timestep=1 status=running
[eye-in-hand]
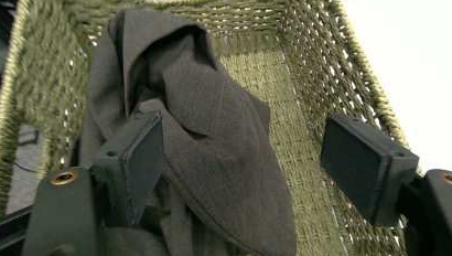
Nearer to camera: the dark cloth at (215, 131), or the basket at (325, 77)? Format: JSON {"result": "dark cloth"}
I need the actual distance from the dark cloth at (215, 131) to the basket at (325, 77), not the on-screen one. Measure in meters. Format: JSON {"result_m": 0.136}
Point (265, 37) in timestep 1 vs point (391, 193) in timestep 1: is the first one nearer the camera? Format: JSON {"result": false}
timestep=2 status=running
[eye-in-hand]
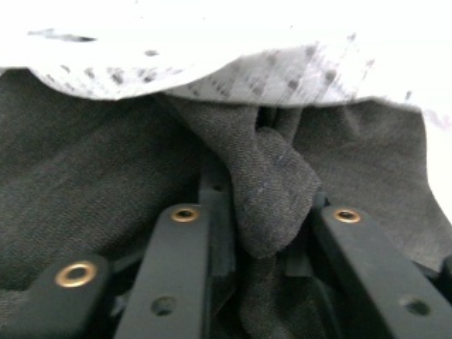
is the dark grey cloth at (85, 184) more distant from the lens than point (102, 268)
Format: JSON {"result": true}
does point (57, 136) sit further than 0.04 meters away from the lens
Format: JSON {"result": true}
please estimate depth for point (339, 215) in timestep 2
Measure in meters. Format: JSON {"result_m": 0.075}
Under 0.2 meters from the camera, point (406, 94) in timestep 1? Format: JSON {"result": false}
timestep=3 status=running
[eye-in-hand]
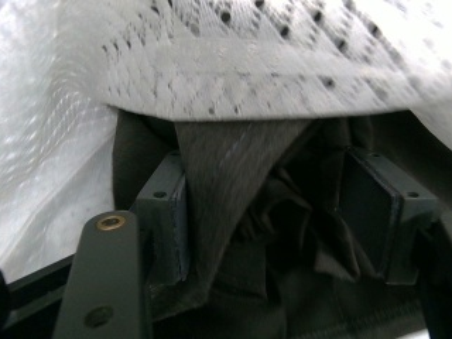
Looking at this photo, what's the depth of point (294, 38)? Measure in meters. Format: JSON {"result_m": 0.078}
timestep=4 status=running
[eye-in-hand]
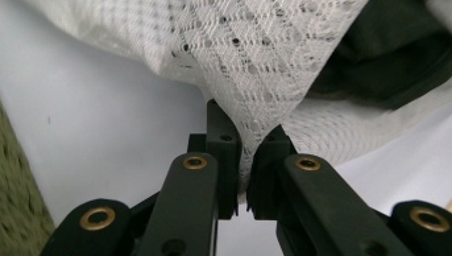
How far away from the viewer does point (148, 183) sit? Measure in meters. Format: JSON {"result_m": 0.151}
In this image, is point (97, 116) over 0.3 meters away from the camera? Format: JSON {"result": false}
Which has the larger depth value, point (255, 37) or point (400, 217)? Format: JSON {"result": "point (255, 37)"}
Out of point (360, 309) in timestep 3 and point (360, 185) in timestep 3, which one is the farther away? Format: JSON {"result": "point (360, 309) in timestep 3"}
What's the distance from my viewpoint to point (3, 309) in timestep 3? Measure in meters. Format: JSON {"result_m": 0.064}
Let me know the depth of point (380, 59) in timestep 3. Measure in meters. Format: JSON {"result_m": 0.077}
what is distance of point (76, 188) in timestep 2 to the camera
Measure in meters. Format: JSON {"result_m": 0.092}
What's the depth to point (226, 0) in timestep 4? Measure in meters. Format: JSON {"result_m": 0.092}
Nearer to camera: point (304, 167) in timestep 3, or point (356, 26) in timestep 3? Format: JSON {"result": "point (356, 26) in timestep 3"}
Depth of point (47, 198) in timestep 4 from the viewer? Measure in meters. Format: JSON {"result_m": 0.137}
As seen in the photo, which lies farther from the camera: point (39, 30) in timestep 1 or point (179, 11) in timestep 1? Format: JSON {"result": "point (179, 11) in timestep 1"}
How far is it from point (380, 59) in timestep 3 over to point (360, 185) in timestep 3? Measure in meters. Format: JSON {"result_m": 0.037}
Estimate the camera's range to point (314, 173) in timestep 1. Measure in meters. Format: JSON {"result_m": 0.255}
